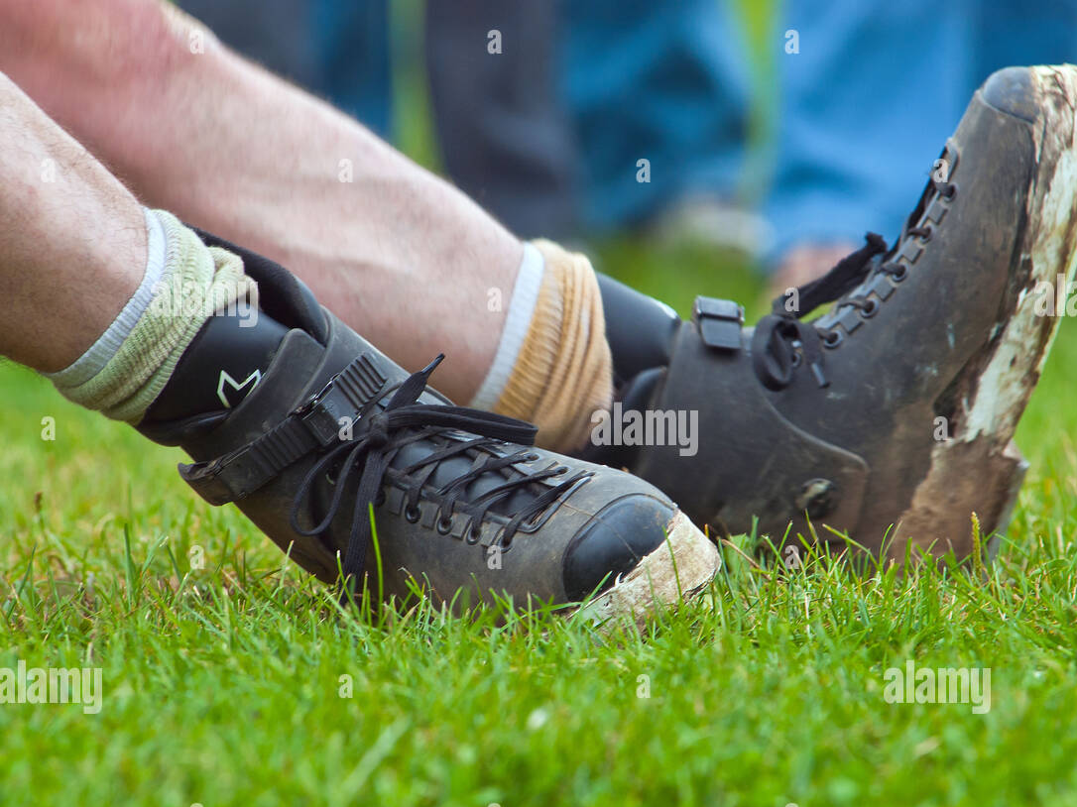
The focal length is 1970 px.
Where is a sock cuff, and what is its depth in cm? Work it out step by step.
Pixel: (561, 354)
Endpoints: (553, 449), (571, 253)
Apparent size = √((571 − 553)² + (449 − 253)²) = 197 px
Real size ≈ 11.1 cm
Depth = focal length × real size / apparent size = 1970 × 11.1 / 197 = 111.0 cm
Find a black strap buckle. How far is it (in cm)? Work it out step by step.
Pixel: (289, 436)
Endpoints: (201, 496), (382, 374)
Apparent size = √((382 − 201)² + (496 − 374)²) = 218 px
Real size ≈ 11.1 cm
Depth = focal length × real size / apparent size = 1970 × 11.1 / 218 = 100.3 cm
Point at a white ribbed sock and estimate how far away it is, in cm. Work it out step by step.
Pixel: (514, 328)
Endpoints: (486, 409), (538, 251)
Apparent size = √((538 − 486)² + (409 − 251)²) = 166 px
Real size ≈ 9.3 cm
Depth = focal length × real size / apparent size = 1970 × 9.3 / 166 = 110.4 cm
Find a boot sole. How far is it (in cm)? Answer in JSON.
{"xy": [1022, 325], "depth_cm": 106.2}
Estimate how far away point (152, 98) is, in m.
1.095
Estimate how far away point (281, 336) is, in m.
0.997
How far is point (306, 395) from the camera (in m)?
0.999
